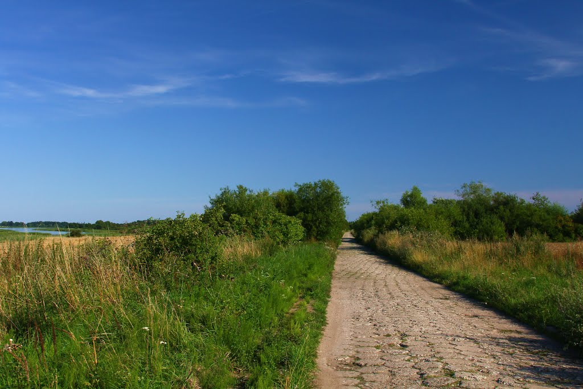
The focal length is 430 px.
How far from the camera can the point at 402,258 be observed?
22.9m

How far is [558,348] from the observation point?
687 cm

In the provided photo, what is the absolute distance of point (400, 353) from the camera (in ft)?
21.0

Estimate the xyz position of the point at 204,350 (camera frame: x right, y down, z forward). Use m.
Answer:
(-1.11, 2.00, 5.54)

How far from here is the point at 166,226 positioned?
1045cm

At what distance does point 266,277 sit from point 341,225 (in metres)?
25.6

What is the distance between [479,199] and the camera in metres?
41.1

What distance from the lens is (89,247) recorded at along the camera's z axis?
959cm

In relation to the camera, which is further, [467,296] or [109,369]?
[467,296]

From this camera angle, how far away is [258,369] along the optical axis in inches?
209

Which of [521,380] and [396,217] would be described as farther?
[396,217]

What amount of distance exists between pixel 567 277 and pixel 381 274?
258 inches

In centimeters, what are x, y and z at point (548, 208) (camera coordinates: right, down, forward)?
(2209, 122, 3722)

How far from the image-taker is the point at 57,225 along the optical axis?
10102 millimetres

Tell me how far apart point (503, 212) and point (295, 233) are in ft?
65.0

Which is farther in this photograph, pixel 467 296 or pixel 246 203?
pixel 246 203

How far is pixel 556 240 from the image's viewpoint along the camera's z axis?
33.8 metres

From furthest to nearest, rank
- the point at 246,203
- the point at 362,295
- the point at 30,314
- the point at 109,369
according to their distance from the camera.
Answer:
the point at 246,203
the point at 362,295
the point at 30,314
the point at 109,369

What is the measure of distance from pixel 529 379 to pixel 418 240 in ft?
65.5

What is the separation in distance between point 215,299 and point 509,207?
115 feet

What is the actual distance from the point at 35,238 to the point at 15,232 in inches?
34.2

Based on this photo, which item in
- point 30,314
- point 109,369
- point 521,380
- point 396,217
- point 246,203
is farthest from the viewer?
point 396,217

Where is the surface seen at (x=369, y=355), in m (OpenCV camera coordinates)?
(1.16, 2.38, 6.41)
